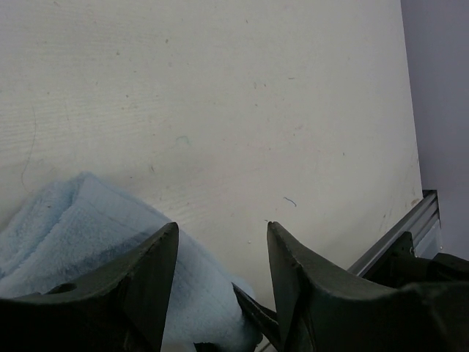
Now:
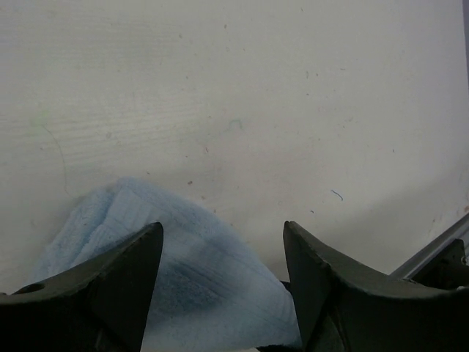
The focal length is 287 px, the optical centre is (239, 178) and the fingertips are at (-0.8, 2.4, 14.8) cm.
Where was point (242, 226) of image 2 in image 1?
[198, 237]
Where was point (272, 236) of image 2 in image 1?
[227, 248]
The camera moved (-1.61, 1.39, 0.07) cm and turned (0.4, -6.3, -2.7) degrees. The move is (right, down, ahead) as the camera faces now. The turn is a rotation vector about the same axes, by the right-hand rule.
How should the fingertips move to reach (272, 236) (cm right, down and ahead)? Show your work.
In image 1: (227, 248)
Lens distortion: small
With the camera's turn undone = (227, 248) rotated by (-0.4, 6.3, 2.7) degrees = (255, 250)
Shift in x = 255 - 272 = -17 px
Pixels from centre = 255 - 239 = 16 px
Depth = (focal length * move right - pixels from centre * move ahead) / shift = (287 * (-1.61) - 16 * 0.07) / (-17) = (-462.07 - 1.12) / (-17) = -463.19 / (-17) = 27.2 cm
Right of the camera = (x - centre x) * depth / focal length = (272 - 239) * 27.2 / 287 = 3.1 cm
Down from the camera = (y - centre y) * depth / focal length = (236 - 178) * 27.2 / 287 = 5.5 cm
Offset = (right, down, depth) - fingertips = (3.1, 5.5, 27.2) - (-0.8, 2.4, 14.8) = (3.9, 3.1, 12.4) cm
If I closed now, would that point be between the fingertips? no
